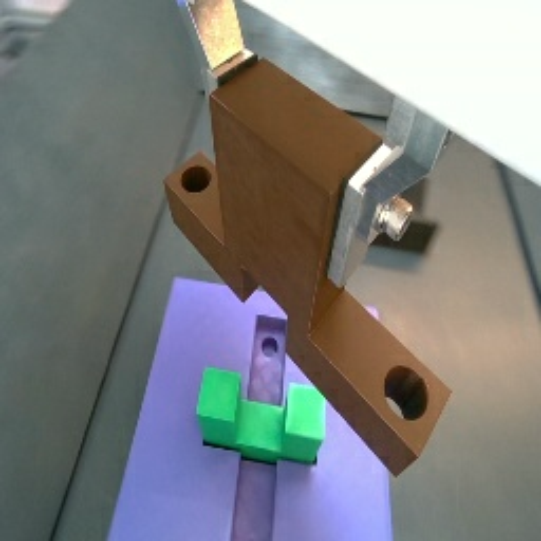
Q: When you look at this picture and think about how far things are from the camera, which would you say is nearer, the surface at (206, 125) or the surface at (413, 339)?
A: Should be the surface at (413, 339).
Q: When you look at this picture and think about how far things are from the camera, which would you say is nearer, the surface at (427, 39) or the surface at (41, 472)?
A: Should be the surface at (427, 39).
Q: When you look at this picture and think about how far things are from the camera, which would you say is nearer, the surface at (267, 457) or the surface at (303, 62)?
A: Should be the surface at (267, 457).
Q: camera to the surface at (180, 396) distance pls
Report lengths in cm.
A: 31.7 centimeters, roughly.
